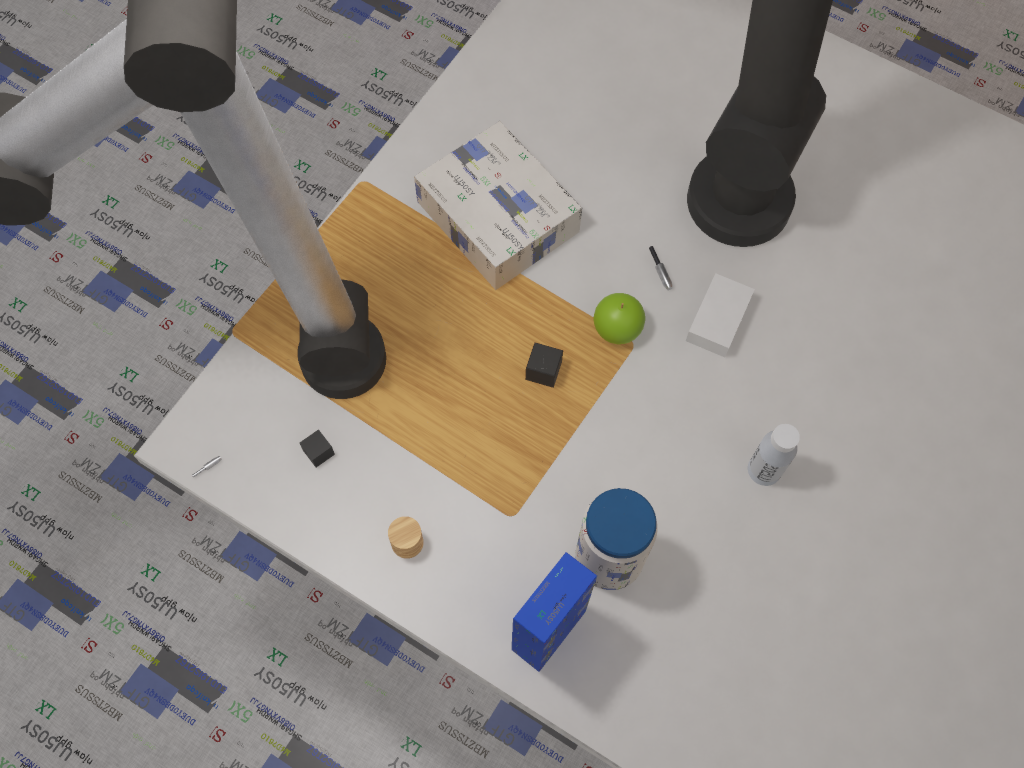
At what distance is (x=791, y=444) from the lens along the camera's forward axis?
129.7 centimetres

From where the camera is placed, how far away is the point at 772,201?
1519mm

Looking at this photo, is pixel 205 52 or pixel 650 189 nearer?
pixel 205 52

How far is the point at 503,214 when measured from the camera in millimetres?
1474

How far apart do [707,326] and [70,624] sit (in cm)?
145.2

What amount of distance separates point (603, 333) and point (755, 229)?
0.255 meters

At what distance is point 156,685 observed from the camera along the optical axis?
7.164 feet

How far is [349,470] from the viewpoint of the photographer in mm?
1402

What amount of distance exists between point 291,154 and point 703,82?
1293mm

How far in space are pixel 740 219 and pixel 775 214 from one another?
47 mm

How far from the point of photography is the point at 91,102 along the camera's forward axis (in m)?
0.925

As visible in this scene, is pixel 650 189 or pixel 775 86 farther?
pixel 650 189

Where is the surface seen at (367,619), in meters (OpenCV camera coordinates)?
(-0.281, 0.459, 2.237)

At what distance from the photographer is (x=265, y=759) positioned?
2132 mm

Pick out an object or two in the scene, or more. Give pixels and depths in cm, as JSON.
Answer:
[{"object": "block", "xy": [544, 365], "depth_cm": 141.8}]

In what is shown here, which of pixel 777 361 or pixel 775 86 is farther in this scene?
pixel 777 361

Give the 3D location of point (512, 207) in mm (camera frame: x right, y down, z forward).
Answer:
(1, -227, 1479)

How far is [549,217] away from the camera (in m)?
1.473
